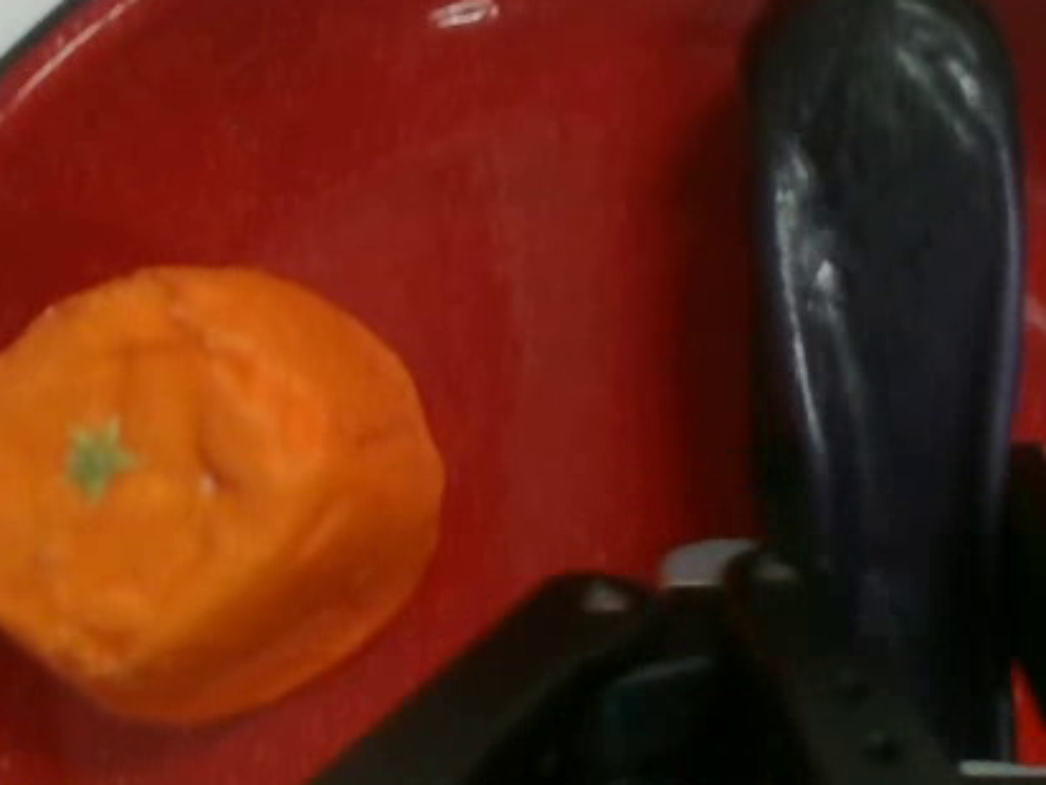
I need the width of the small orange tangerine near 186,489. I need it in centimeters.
My estimate is 6.3 centimeters.
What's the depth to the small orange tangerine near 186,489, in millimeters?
The camera is 195 millimeters from the small orange tangerine near 186,489.
